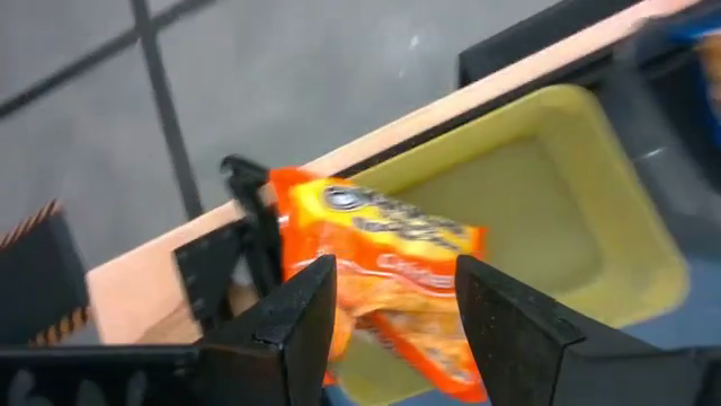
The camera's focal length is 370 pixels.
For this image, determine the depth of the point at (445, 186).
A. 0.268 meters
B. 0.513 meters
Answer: A
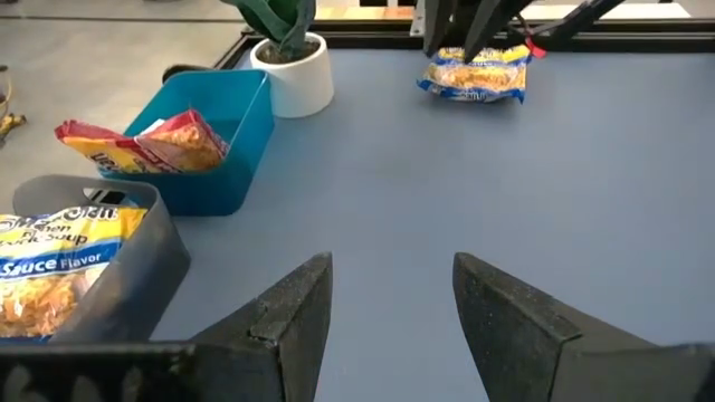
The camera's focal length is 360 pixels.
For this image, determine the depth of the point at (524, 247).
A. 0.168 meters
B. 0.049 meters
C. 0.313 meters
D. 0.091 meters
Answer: C
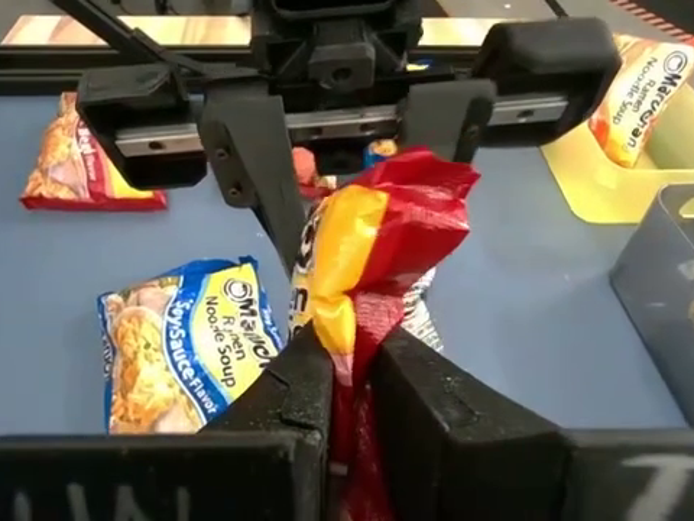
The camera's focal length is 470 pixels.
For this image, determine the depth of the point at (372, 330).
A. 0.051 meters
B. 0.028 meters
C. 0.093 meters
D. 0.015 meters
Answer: C
